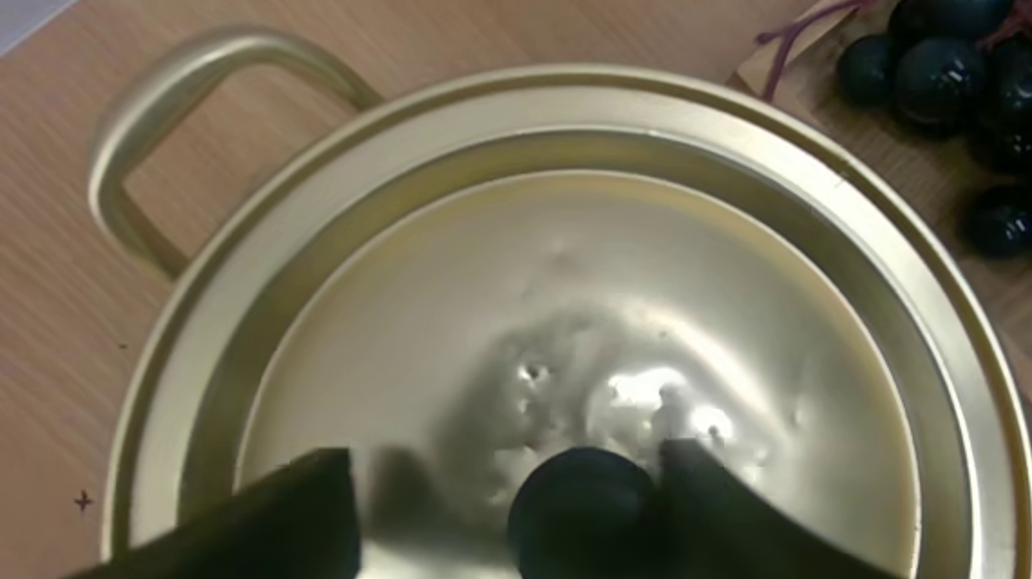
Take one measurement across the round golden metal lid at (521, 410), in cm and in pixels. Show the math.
True span ≈ 16.5 cm
Edge pixels: (125, 410), (1018, 410)
Span in the image = 1018 - 125 = 893 px
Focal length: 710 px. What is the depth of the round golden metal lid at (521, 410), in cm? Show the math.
Depth = focal length · true span / span in the image = 710 · 16.5 / 893 = 13.1 cm
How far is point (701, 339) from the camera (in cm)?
13.4
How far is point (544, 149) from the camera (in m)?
0.135
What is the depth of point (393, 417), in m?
0.131
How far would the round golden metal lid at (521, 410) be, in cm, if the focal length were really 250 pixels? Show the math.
Depth = focal length · true span / span in the image = 250 · 16.5 / 893 = 4.6 cm
